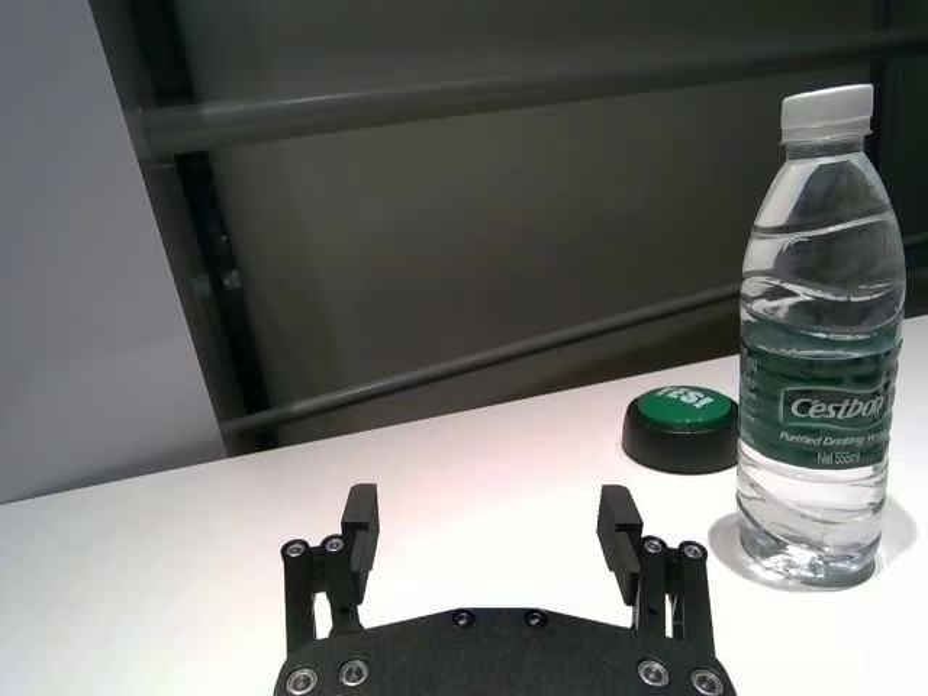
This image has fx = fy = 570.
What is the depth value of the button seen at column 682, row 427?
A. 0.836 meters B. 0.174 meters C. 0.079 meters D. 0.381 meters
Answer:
D
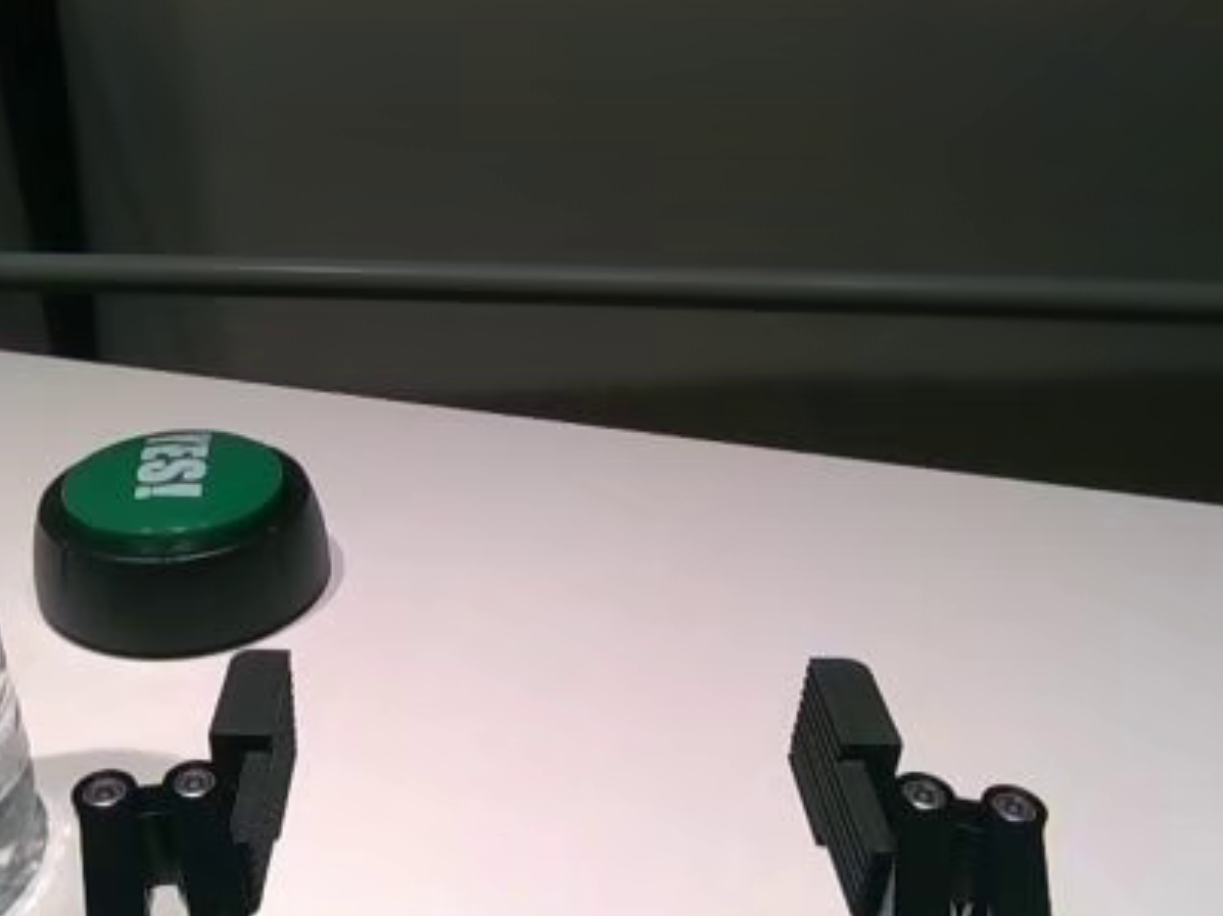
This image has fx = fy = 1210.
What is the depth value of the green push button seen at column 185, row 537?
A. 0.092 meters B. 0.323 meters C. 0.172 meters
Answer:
B
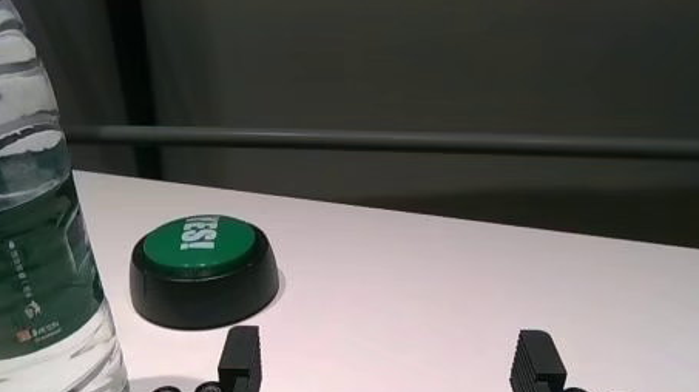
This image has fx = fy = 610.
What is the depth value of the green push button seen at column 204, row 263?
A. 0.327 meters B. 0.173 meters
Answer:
A
